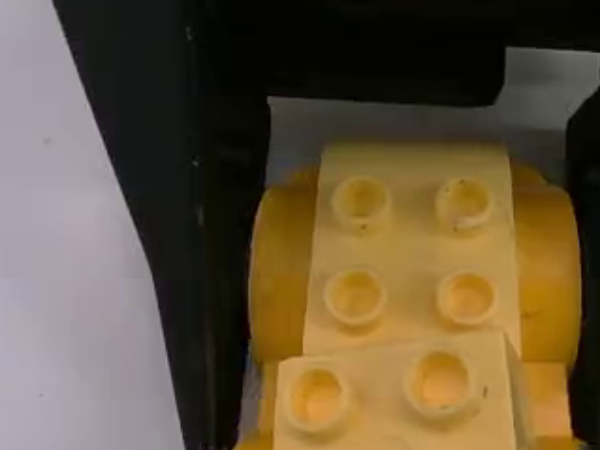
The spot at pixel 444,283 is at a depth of 10.8 cm.
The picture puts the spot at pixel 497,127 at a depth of 17.2 cm.
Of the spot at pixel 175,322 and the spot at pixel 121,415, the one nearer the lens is the spot at pixel 175,322.
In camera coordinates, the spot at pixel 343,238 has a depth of 11.6 cm.
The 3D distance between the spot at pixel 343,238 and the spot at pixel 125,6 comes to 4.6 cm.
